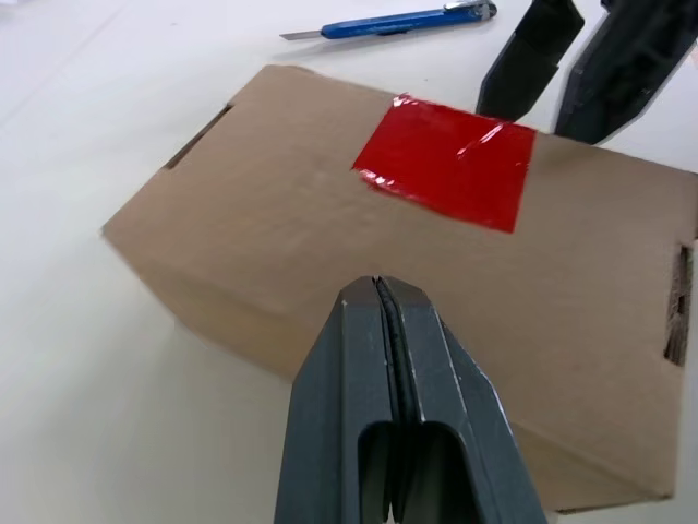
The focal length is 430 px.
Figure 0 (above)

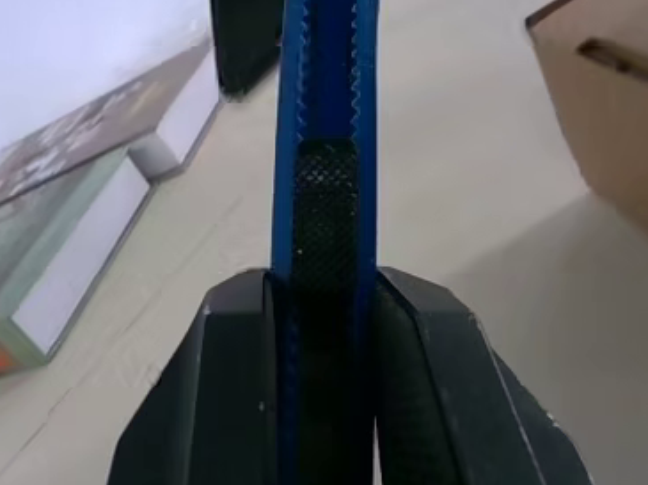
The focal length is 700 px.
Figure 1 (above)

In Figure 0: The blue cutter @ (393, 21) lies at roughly 257 mm from the camera.
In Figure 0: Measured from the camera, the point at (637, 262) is 102 mm away.
